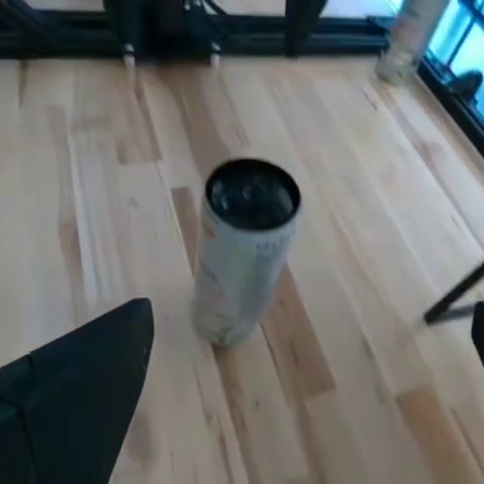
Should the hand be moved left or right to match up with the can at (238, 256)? left
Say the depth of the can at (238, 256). roughly 24.8 centimeters
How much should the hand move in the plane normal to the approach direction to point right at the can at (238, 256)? left 3.6 centimeters, down 3.9 centimeters
